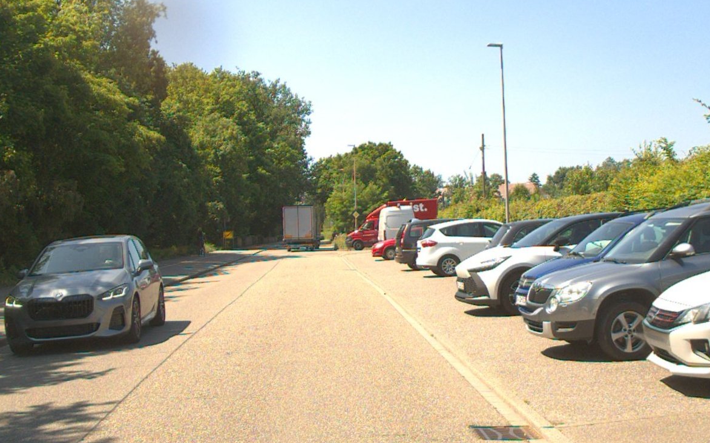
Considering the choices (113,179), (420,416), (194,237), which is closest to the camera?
(420,416)

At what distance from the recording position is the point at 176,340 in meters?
13.9

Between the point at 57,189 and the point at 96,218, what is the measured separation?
7638 mm

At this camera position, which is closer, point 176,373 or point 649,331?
point 649,331

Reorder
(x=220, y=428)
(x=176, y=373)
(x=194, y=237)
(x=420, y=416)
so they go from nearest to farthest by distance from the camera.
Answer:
1. (x=220, y=428)
2. (x=420, y=416)
3. (x=176, y=373)
4. (x=194, y=237)

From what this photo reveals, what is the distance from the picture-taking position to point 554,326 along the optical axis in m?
11.3

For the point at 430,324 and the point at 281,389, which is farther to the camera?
the point at 430,324

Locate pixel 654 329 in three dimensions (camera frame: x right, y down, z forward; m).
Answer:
(2.83, 0.97, 9.28)

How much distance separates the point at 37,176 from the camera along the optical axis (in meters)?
35.3

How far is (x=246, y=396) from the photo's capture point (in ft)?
29.7

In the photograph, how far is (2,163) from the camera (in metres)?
32.2

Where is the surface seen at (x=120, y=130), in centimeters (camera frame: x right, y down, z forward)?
(-1121, -417, 4667)

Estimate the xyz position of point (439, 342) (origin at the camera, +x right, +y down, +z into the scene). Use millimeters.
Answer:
(1171, 1615, 13619)

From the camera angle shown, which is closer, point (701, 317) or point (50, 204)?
point (701, 317)

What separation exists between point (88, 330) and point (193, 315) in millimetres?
4670

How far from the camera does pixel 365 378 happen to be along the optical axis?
10.3 metres

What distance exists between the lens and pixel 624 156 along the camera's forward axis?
27.6 metres

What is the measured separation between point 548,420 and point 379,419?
4.51ft

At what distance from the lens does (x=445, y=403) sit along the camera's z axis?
8.76m

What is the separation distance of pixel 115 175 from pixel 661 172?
25600 millimetres

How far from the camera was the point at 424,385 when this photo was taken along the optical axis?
391 inches

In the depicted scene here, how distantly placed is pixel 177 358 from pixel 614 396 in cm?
554

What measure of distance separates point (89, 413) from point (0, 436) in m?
0.98
